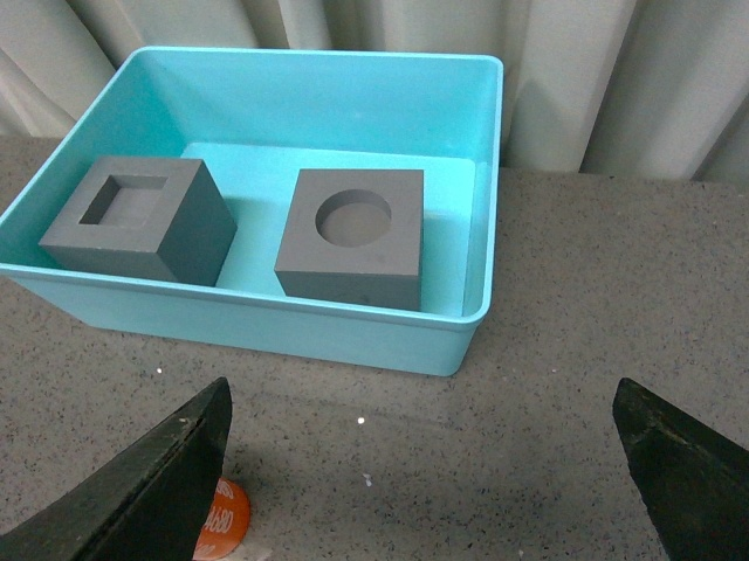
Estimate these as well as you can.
Q: Which direction and how far sideways to align the fingertips with the box @ [263, 116]?
[A] 11.5 cm to the left [B] 11.5 cm to the right
A: [A]
Q: What advance is still needed to bring the fingertips level with the box @ [263, 116]?
[A] 77.0 cm [B] 38.5 cm [C] 54.4 cm [D] 27.2 cm
A: [B]
Q: Determine whether the square-recess cube @ [152, 219] is within 61 cm of the end-effector fingertips.
[A] Yes [B] No
A: [A]
